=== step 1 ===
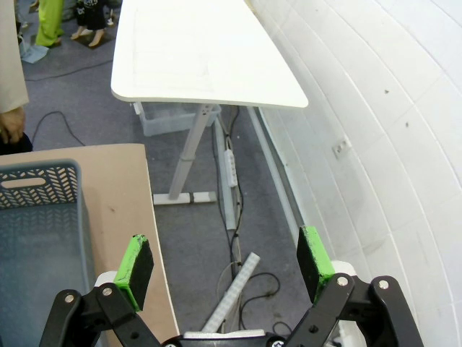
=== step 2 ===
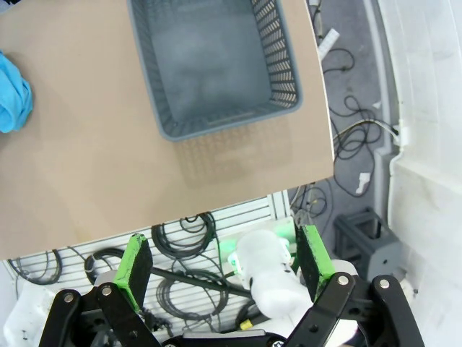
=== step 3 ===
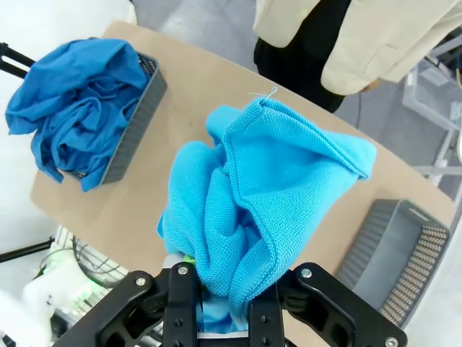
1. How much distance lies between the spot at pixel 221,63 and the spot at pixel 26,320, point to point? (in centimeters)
80
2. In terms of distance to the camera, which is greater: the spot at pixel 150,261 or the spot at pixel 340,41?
spot at pixel 150,261
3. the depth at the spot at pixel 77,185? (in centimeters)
62
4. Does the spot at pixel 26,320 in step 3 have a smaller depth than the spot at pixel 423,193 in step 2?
Yes
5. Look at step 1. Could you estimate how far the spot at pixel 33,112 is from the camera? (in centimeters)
139
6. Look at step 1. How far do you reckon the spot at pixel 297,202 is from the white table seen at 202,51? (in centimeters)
118
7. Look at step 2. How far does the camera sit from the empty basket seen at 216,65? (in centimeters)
46
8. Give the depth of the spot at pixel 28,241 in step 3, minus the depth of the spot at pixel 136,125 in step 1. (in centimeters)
-47
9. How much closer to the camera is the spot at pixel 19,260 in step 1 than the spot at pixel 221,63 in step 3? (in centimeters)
29
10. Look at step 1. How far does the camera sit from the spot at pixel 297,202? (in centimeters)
166
